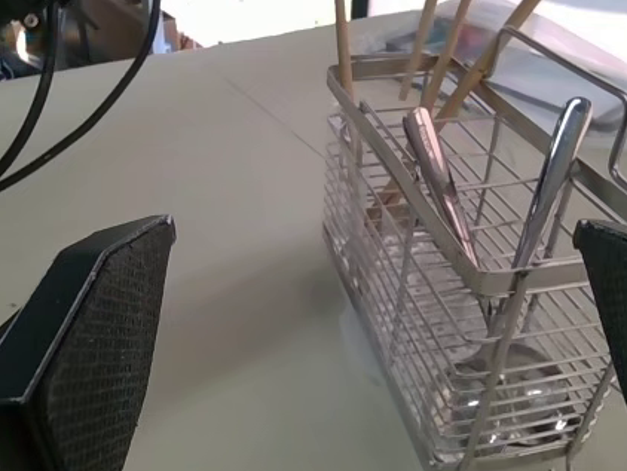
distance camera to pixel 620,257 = 91mm
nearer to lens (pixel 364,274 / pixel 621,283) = pixel 621,283
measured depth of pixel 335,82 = 323mm
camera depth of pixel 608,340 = 97mm
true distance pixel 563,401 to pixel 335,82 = 203mm
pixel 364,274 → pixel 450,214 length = 123mm
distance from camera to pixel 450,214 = 257mm
